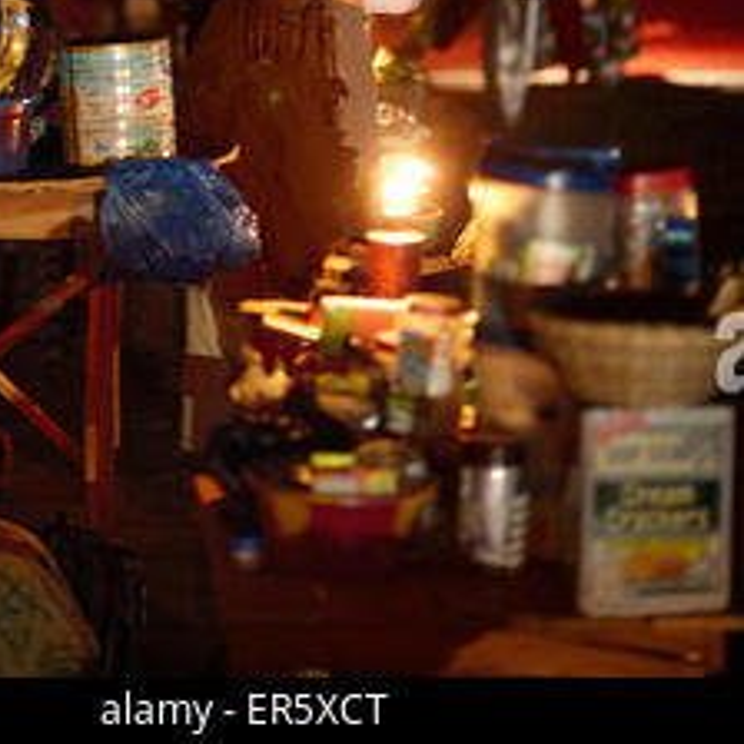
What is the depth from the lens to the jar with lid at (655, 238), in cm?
705.3
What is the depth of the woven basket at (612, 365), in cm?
641.3
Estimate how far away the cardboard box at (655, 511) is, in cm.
638.7
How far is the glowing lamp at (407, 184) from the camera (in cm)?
909.7
